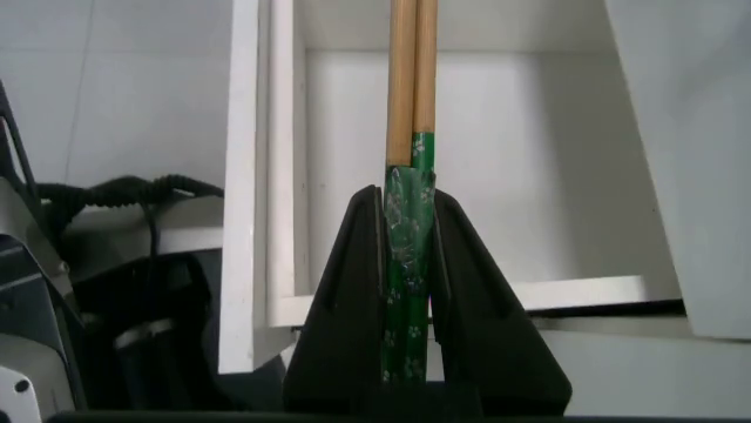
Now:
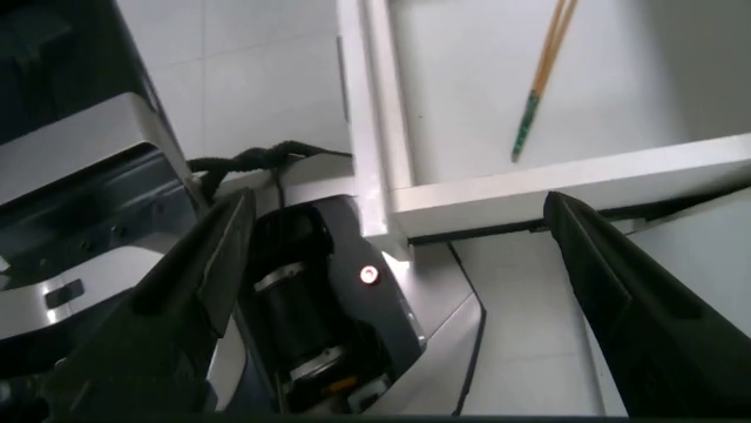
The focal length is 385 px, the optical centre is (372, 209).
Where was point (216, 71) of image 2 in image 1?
[100, 71]
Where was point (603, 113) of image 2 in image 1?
[503, 212]
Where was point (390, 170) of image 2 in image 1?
[276, 269]
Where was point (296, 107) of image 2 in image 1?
[193, 131]
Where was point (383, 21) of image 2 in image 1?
[291, 88]
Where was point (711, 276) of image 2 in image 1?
[588, 409]
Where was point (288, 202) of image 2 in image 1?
[161, 249]
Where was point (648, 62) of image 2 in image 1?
[545, 169]
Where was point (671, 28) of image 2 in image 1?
[565, 141]
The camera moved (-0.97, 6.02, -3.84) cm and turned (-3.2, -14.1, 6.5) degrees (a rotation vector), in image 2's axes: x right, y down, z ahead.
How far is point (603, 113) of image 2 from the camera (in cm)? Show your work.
In image 1: (503, 212)
Lens distortion: small
Without the rotation = (503, 212) rotated by (3.2, 14.1, -6.5) degrees = (619, 167)
Shift in y = 167 - 113 = 54 px
Pixels from centre = 167 - 209 = -42 px
Depth = (focal length * move down - pixels from centre * move ahead) / shift = (385 * 6.02 - (-42) * (-3.84)) / 54 = (2317.7 - 161.28) / 54 = 2156.42 / 54 = 39.9 cm
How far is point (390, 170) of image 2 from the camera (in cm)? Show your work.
In image 1: (276, 269)
Lens distortion: small
Without the rotation = (276, 269) rotated by (3.2, 14.1, -6.5) degrees = (379, 251)
Shift in y = 251 - 170 = 81 px
Pixels from centre = 251 - 209 = 42 px
Depth = (focal length * move down - pixels from centre * move ahead) / shift = (385 * 6.02 - 42 * (-3.84)) / 81 = (2317.7 - (-161.28)) / 81 = 2478.98 / 81 = 30.6 cm
